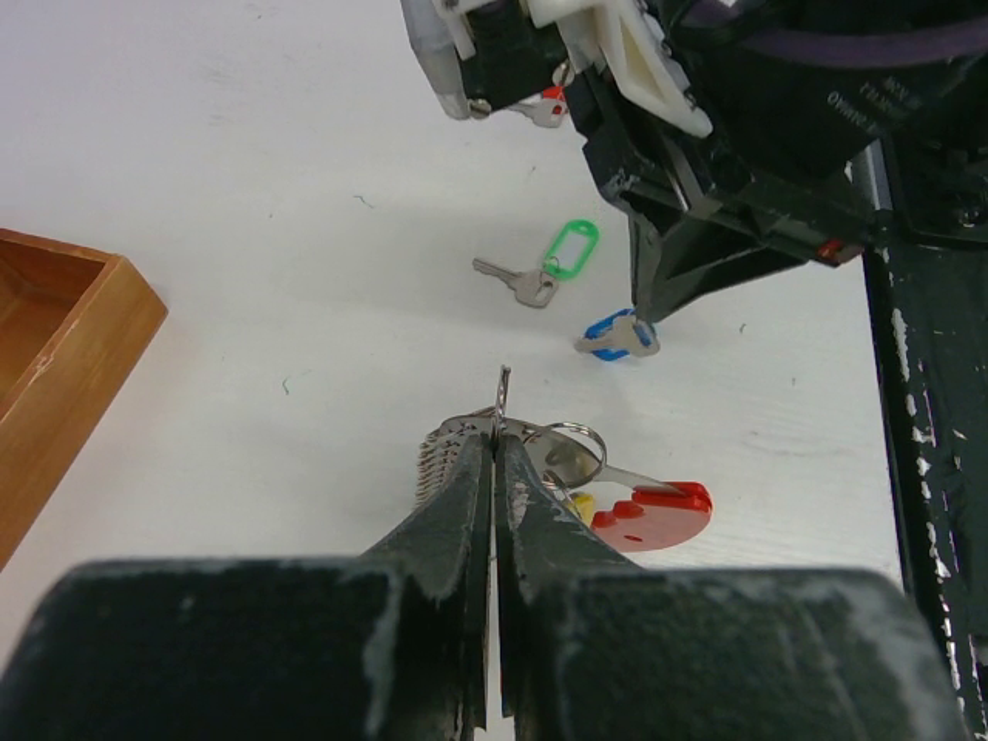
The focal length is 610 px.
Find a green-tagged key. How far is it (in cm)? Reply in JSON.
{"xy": [571, 250], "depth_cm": 35.5}
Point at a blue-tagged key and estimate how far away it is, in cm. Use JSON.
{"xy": [619, 335], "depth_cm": 30.1}
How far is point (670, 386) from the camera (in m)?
0.312
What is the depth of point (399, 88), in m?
0.436
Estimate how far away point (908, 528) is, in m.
0.274
